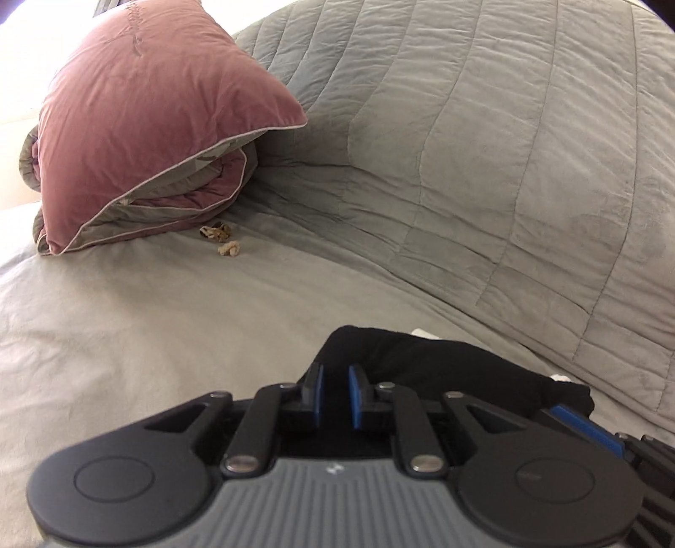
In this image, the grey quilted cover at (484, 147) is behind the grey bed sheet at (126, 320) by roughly 6 centimeters.
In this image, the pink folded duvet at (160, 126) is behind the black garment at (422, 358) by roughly 13 centimeters.
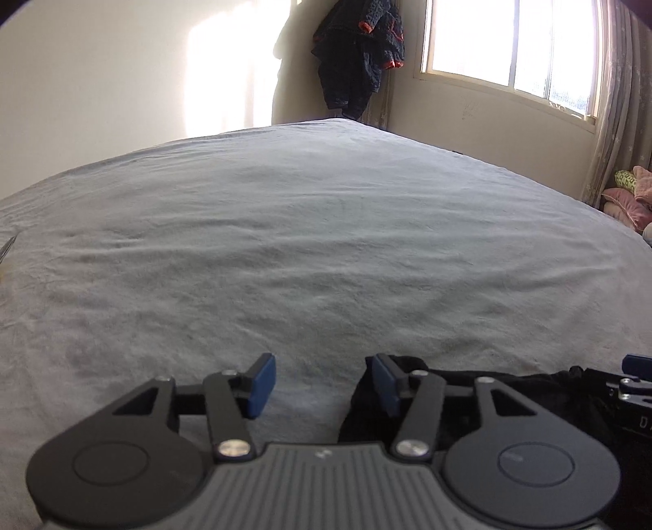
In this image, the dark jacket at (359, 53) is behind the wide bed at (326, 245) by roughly 129 centimeters.
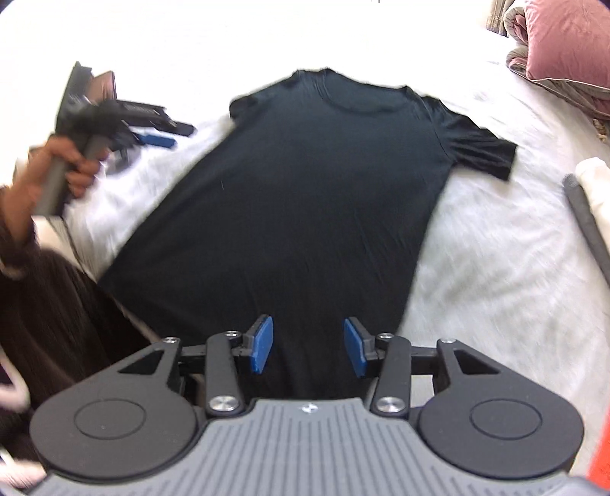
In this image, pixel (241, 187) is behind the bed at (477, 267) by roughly 7 centimeters.
